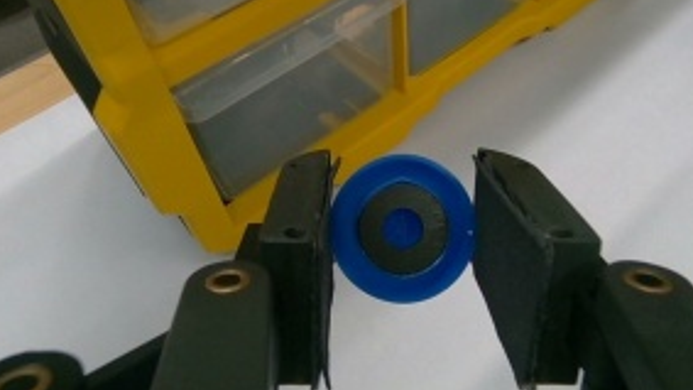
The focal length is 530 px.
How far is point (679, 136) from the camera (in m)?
0.293
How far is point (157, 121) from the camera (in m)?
0.189
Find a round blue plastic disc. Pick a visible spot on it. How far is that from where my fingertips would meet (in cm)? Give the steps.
Where the fingertips would meet: pixel (394, 200), depth ≈ 11.4 cm
Round blue plastic disc: pixel (393, 170), depth ≈ 9.7 cm
Forward = object depth - fingertip depth = 9.7 - 11.4 = -1.7 cm
Right of the fingertips ≈ -0.2 cm
Down from the fingertips ≈ -0.6 cm
Straight-line distance = √(forward² + right² + down²) = √((-1.7)² + (-0.2)² + (-0.6)²) = 1.8 cm
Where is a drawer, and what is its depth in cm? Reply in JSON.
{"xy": [263, 104], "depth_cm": 24.1}
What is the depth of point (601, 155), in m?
0.289
